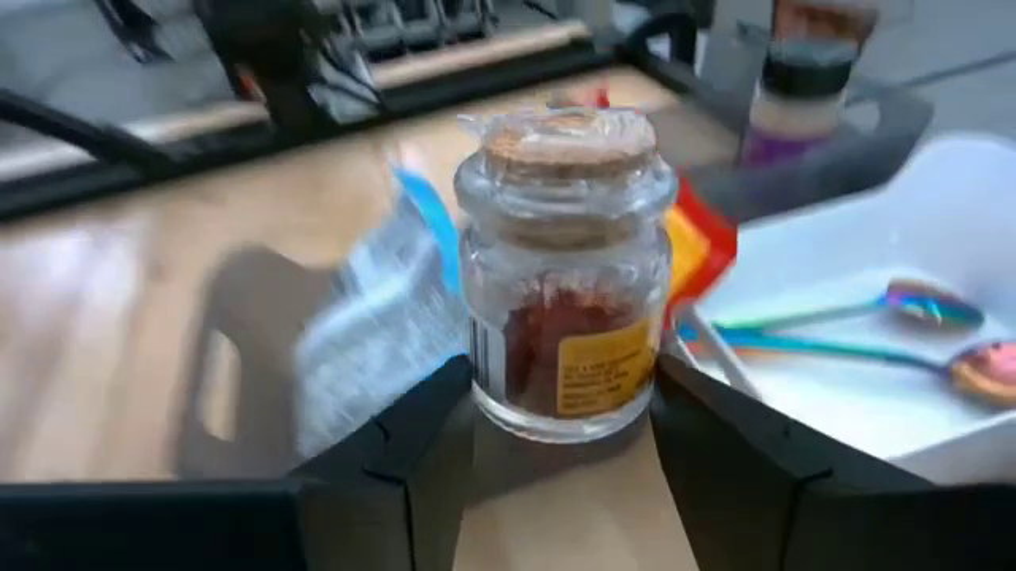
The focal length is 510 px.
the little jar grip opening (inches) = 1.3
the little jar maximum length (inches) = 2.3
